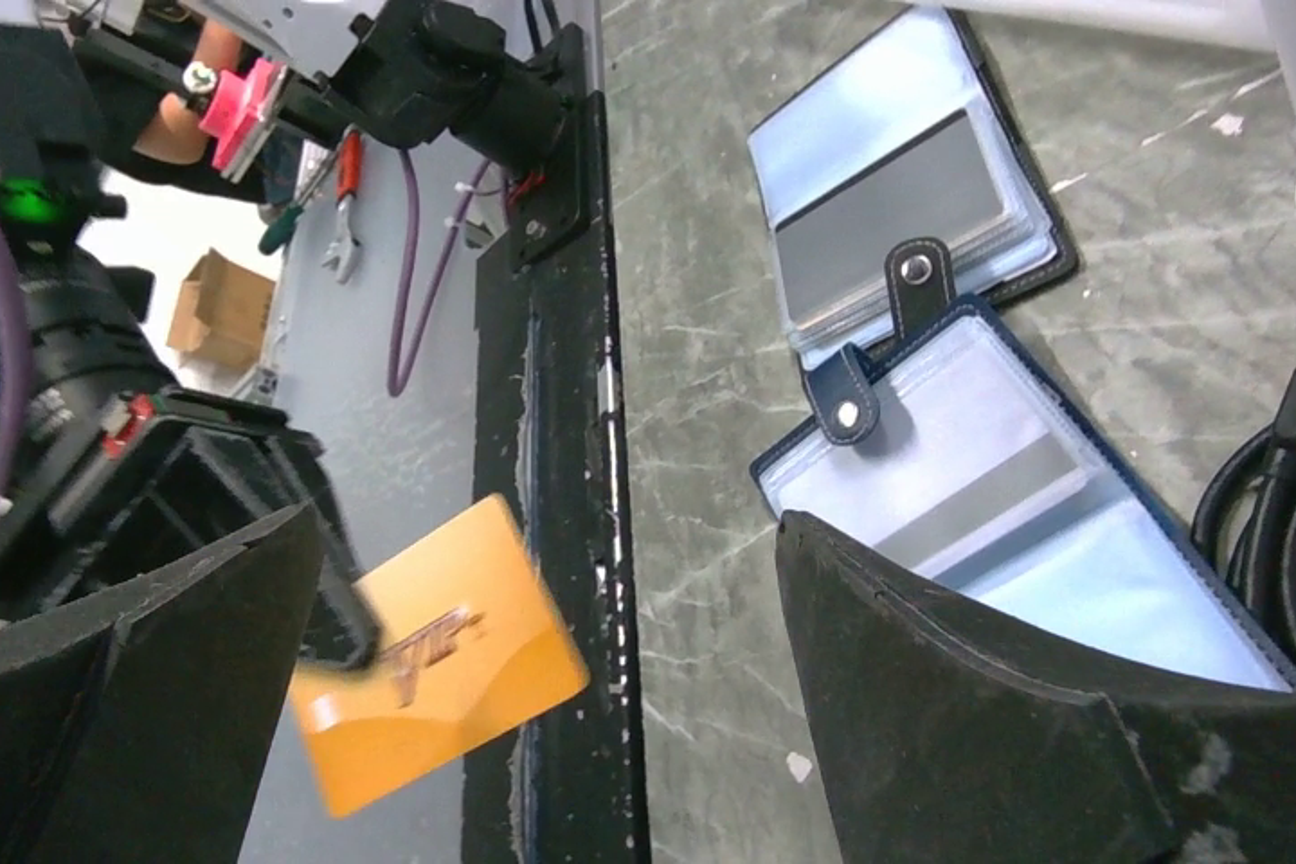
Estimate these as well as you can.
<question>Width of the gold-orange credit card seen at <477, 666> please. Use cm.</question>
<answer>approximately 5.3 cm</answer>
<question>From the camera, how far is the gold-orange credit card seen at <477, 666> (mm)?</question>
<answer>approximately 196 mm</answer>
